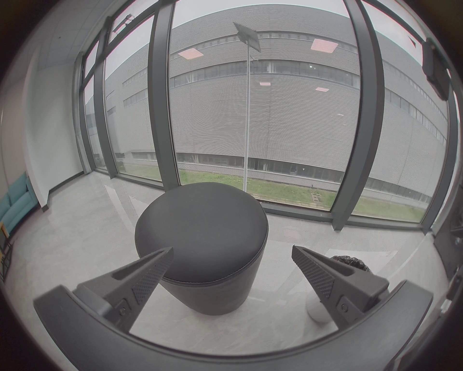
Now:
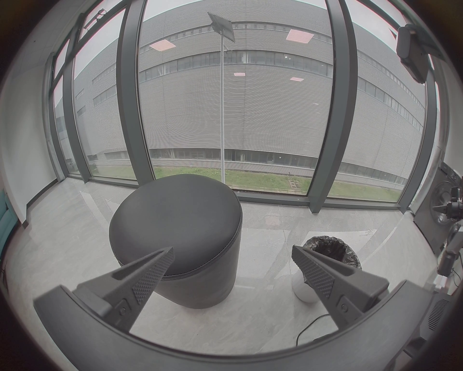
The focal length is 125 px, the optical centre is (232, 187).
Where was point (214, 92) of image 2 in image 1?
[240, 101]
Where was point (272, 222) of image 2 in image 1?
[291, 235]
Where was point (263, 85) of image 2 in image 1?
[289, 95]
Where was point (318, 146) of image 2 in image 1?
[345, 159]
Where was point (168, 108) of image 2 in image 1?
[195, 115]
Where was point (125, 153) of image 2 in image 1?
[152, 155]
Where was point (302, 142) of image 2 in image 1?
[327, 154]
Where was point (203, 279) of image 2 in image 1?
[223, 290]
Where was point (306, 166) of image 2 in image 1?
[330, 179]
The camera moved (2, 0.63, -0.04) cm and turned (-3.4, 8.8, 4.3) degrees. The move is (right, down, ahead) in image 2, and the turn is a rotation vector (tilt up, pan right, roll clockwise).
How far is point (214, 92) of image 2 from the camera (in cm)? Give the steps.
Match in image 1: (240, 101)
Lens distortion: too large to triangulate
Depth by eye ≈ 64.0 cm
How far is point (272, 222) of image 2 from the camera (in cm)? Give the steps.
Match in image 1: (291, 235)
Lens distortion: too large to triangulate
Depth by eye ≈ 81.0 cm
